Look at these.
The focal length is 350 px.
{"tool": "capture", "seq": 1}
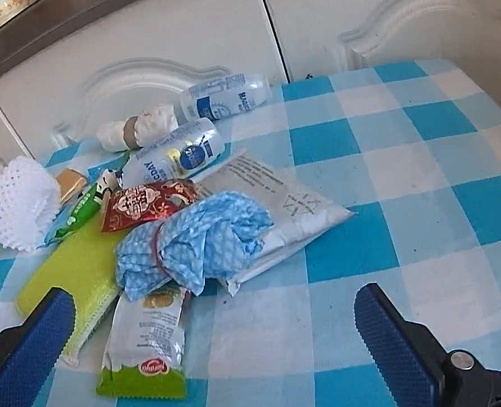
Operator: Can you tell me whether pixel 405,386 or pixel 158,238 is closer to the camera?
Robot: pixel 405,386
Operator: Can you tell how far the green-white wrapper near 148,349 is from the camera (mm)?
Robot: 169 mm
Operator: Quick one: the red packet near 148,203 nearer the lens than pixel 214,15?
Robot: yep
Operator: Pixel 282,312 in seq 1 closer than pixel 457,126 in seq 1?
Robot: yep
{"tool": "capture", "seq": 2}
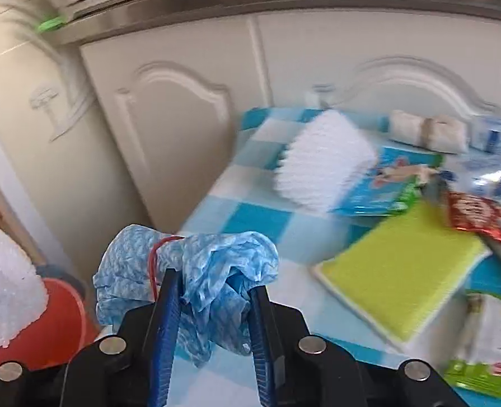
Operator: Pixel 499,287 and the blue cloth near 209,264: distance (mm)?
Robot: 245 mm
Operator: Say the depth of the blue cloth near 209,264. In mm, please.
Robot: 127 mm
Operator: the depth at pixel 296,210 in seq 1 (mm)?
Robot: 215 mm
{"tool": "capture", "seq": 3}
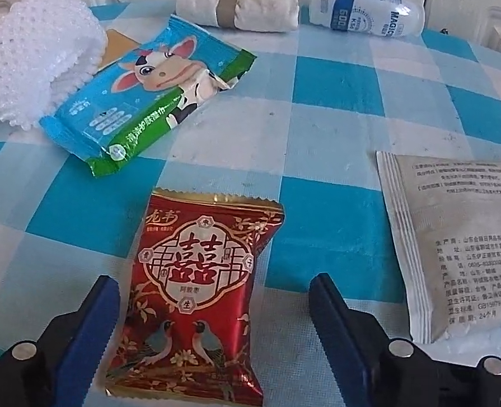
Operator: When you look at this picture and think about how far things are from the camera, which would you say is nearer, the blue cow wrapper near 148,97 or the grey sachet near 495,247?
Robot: the grey sachet
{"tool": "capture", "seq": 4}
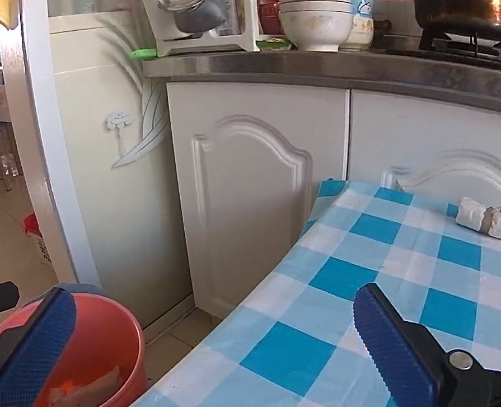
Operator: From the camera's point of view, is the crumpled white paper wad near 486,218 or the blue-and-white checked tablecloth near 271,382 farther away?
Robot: the crumpled white paper wad
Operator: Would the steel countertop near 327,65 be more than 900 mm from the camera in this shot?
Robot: nope
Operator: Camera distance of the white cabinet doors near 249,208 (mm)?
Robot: 702 mm
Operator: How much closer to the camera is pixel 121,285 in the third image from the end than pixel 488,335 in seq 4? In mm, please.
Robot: 84 mm
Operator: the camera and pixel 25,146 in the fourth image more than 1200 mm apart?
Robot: nope
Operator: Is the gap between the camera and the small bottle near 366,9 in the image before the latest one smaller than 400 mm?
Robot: yep
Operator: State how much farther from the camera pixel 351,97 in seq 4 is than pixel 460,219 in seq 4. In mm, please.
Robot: 103 mm
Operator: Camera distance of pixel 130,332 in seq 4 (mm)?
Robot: 395 mm
